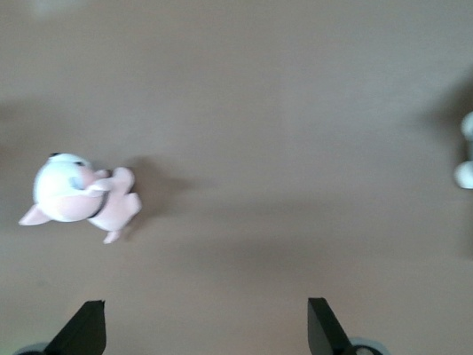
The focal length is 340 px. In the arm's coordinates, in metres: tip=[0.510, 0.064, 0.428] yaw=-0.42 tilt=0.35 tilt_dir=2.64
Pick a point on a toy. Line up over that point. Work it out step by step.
Toy: pixel (72, 193)
Where the gripper would land: (308, 192)
Offset right in the image: about -0.337 m
Offset up in the image: about 0.009 m
Image right, in the arm's axes = (cos(yaw), sin(yaw)) = (cos(-0.42), sin(-0.42)) = (0.913, -0.408)
Image up, in the arm's axes = (-sin(yaw), cos(yaw)) = (0.408, 0.913)
Move = offset right * image right + offset up * image up = -0.337 * (0.913, -0.408) + 0.009 * (0.408, 0.913) = (-0.304, 0.146) m
Target = tip + move = (0.510, 0.064) + (-0.304, 0.146) = (0.206, 0.210) m
Length of the move = sqrt((-0.304)^2 + 0.146^2) = 0.337 m
Lined up already (within 0.02 m)? 0.337 >= 0.02, so no
